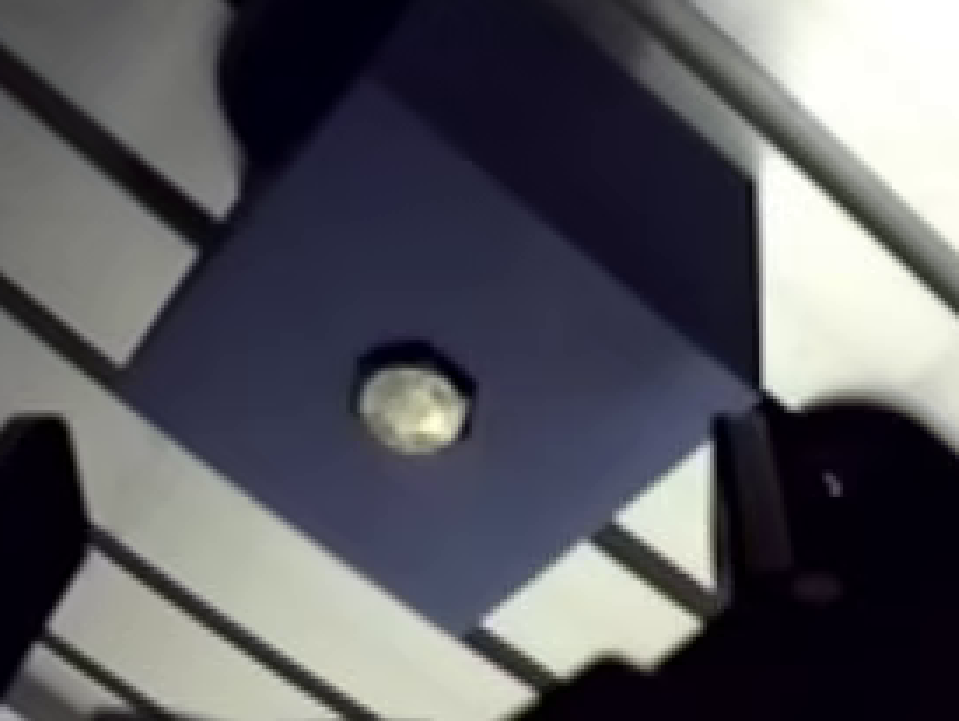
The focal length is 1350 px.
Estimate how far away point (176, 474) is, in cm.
30.9
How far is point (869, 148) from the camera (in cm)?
25.1
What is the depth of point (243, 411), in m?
0.206
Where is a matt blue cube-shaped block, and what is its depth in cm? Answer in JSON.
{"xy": [498, 215], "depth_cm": 18.5}
